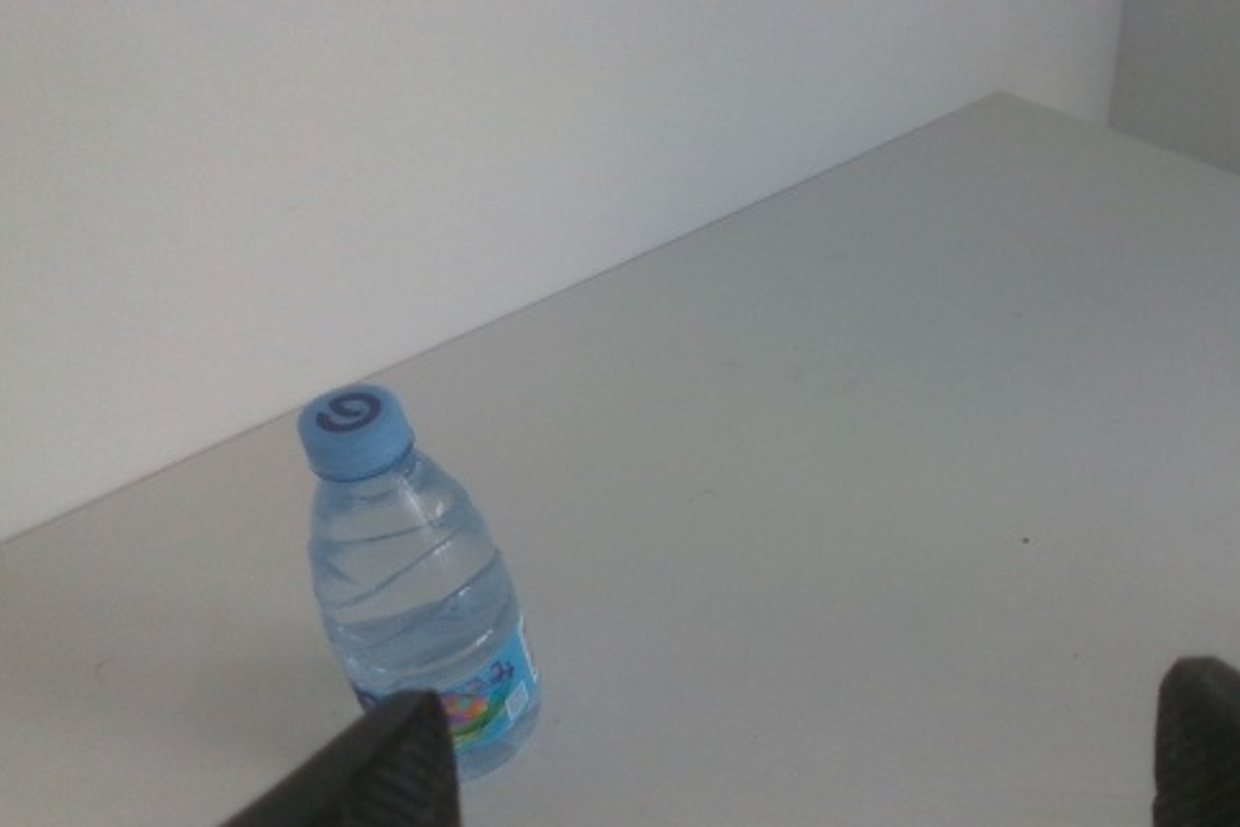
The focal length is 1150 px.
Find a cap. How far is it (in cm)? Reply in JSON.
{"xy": [353, 422], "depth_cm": 35.3}
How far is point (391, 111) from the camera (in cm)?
56.5
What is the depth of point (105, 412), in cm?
54.6
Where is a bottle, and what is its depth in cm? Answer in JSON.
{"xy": [414, 588], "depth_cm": 36.8}
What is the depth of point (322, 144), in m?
0.551
